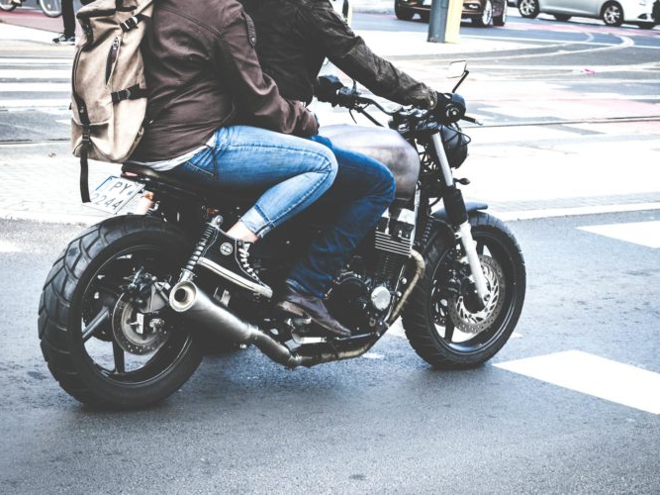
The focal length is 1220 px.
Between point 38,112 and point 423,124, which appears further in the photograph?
point 38,112

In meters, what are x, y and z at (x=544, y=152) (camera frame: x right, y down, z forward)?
(2.18, -0.96, 12.43)

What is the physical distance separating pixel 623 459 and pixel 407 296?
1.14m

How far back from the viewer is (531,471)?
442 centimetres

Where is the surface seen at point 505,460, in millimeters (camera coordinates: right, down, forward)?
(646, 786, 4509)

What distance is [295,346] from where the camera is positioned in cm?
507

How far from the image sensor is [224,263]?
455cm

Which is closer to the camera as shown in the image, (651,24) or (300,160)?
(300,160)

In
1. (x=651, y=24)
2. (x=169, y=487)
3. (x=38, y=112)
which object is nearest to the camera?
(x=169, y=487)

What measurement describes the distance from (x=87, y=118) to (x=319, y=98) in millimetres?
1243

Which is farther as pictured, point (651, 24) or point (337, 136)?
point (651, 24)

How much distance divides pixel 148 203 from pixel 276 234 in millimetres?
517

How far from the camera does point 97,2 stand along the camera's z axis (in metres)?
4.21

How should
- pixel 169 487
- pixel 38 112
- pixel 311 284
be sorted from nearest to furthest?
pixel 169 487, pixel 311 284, pixel 38 112

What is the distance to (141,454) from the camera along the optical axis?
4292 mm

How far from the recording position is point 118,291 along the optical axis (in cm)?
452

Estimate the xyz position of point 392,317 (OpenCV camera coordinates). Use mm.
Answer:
(264, 295, 5179)

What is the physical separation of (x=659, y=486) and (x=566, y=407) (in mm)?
850

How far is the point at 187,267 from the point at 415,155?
3.76ft

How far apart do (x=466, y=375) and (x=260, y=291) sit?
131 centimetres

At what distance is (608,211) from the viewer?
9.69 metres

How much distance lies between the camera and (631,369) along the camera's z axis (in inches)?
226

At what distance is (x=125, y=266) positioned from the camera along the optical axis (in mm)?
4530
